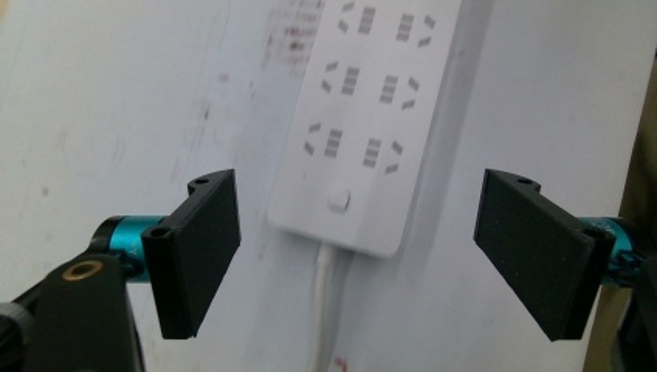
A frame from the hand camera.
point (383, 141) distance from viewpoint ... 210 mm.
point (261, 295) distance from lens ... 239 mm.
distance point (549, 343) to point (261, 295) ... 192 mm.
point (85, 107) or point (549, 343) in front ... Point (549, 343).
point (634, 151) camera depth ... 218 mm.
point (330, 166) depth estimate ... 212 mm.
